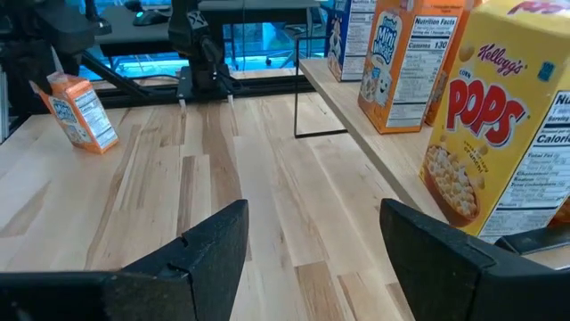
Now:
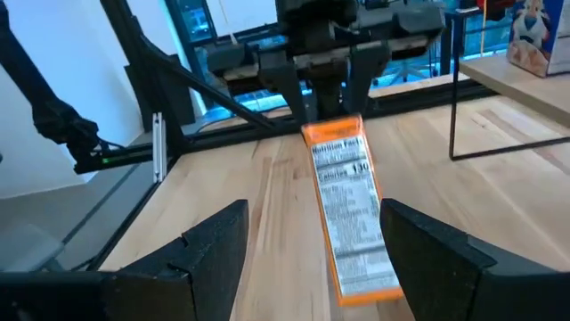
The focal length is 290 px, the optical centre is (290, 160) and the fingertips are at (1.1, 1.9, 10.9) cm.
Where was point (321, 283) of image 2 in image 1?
[171, 232]
